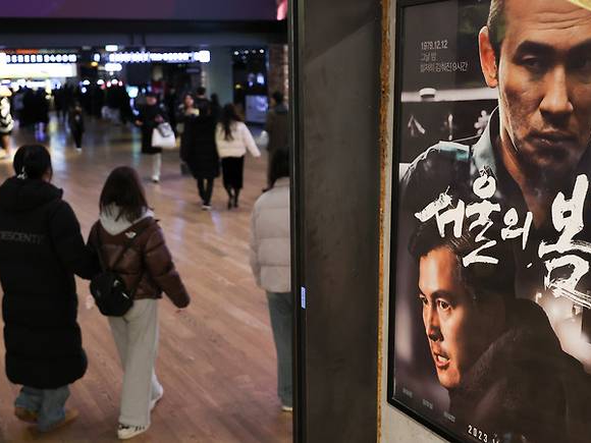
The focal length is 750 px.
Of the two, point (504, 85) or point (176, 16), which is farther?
point (176, 16)

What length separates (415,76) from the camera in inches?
85.5

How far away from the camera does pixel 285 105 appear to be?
1070 cm

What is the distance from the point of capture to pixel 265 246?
4045 millimetres

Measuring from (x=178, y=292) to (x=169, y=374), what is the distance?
3.95ft

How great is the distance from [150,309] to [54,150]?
15485 mm

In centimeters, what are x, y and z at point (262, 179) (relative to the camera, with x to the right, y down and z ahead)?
(-58, -73, 1311)

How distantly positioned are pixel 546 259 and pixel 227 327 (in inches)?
166

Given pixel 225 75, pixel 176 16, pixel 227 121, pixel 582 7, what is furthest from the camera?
pixel 225 75

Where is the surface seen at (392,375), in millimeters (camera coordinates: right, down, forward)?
(316, 500, 2450)

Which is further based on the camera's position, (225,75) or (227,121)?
(225,75)

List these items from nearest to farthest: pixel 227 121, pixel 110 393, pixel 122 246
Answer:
pixel 122 246, pixel 110 393, pixel 227 121

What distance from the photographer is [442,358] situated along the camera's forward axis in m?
2.23

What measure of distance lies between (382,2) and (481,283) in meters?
0.89

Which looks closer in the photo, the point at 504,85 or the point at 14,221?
the point at 504,85

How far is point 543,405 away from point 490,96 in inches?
31.6

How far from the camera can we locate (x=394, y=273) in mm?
2360

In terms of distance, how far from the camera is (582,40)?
1686mm

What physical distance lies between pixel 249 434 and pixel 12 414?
57.9 inches

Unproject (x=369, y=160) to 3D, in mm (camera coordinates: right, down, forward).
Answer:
(231, -191, 2353)

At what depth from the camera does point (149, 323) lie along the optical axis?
13.6 ft

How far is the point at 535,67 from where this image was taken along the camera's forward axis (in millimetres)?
1811

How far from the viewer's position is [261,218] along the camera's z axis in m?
4.04
